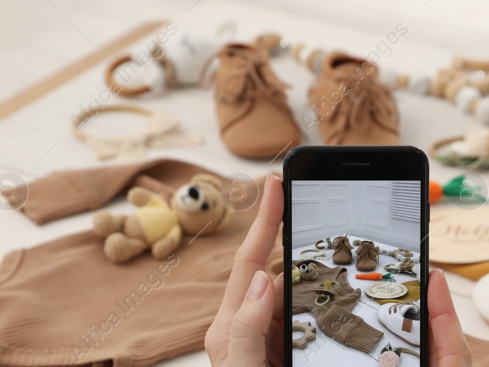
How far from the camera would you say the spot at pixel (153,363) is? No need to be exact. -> That's 73 cm.
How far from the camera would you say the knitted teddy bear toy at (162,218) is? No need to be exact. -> That's 82 cm.
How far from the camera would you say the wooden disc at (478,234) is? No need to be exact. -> That's 83 cm.
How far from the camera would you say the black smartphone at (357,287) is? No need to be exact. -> That's 62 cm.
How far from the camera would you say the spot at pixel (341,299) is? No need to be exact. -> That's 62 cm.
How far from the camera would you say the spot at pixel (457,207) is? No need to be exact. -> That's 88 cm.
